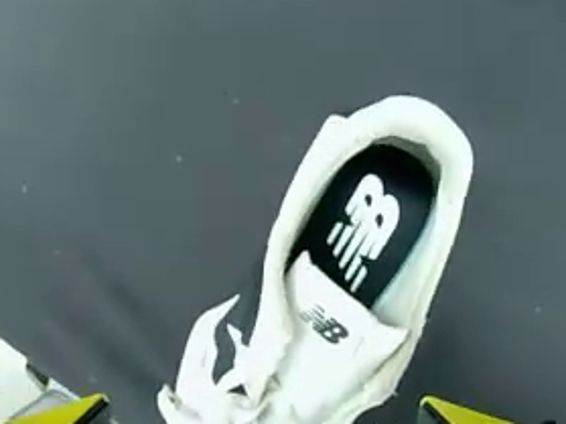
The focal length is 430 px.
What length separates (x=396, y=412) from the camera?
0.27 metres

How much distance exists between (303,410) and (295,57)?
0.701 feet

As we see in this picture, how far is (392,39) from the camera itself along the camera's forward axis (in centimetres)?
26.9

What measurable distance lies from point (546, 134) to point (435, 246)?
16.0 cm

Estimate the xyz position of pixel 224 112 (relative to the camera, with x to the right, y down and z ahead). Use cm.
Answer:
(-3.8, -6.6, 27.6)

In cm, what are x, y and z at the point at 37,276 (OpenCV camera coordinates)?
(-18.5, 4.6, 28.4)

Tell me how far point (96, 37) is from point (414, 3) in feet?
0.76

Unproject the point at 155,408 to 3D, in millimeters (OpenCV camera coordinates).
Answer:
(-93, 142, 278)

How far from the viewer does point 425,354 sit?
26.9 cm

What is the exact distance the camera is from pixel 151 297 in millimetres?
279

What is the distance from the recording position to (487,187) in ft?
0.87

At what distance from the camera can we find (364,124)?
0.18 m

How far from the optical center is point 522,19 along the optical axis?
26.3cm

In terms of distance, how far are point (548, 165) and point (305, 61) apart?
0.18m

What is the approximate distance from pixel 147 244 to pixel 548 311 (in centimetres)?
29.0

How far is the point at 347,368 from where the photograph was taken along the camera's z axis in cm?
16.5

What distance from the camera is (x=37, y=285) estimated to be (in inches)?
11.17

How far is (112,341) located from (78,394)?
0.06m
